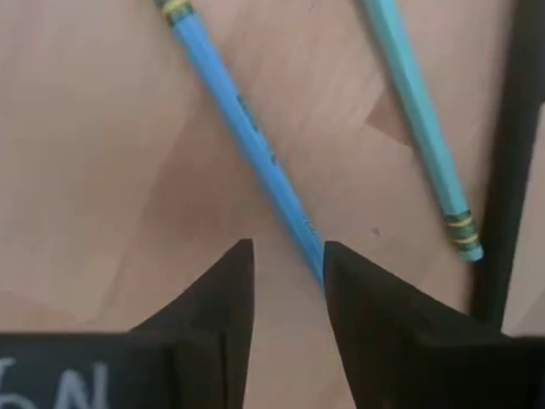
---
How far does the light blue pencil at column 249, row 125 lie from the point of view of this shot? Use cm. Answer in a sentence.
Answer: Its depth is about 10.0 centimeters.
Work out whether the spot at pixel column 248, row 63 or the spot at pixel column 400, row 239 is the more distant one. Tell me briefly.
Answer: Looks like the spot at pixel column 400, row 239.
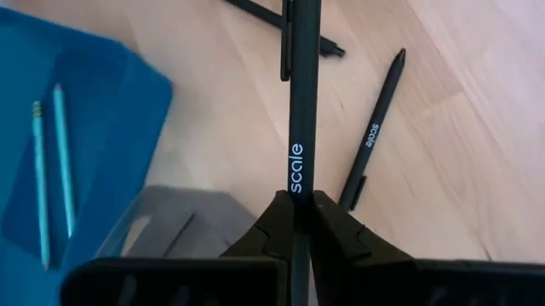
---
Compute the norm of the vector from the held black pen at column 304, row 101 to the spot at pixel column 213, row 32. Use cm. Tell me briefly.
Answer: ~20.9 centimeters
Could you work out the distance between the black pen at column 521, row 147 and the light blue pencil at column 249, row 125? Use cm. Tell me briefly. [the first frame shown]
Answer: Around 8.2 centimeters, point to point.
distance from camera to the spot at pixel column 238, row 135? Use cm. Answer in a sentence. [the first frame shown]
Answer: The depth is 10.1 centimeters.
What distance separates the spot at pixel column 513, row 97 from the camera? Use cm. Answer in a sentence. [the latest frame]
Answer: The camera is 19.6 centimeters from the spot at pixel column 513, row 97.
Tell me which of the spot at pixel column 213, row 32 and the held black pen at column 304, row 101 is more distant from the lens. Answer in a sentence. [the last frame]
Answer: I think the spot at pixel column 213, row 32.
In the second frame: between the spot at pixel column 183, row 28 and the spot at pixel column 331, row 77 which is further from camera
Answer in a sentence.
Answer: The spot at pixel column 183, row 28 lies farther out.
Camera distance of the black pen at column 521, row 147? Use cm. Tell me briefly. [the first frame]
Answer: Approximately 11.4 centimeters.
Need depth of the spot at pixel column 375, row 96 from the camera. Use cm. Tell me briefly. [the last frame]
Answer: Estimated at 22.1 centimeters.
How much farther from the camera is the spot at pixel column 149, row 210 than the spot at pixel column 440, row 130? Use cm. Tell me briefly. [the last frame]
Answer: Close to 6.3 centimeters.
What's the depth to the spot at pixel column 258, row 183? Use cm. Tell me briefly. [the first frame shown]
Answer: Depth: 10.9 centimeters.
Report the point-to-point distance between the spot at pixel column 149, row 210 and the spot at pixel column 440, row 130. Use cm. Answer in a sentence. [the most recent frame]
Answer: The distance is about 26.7 centimeters.
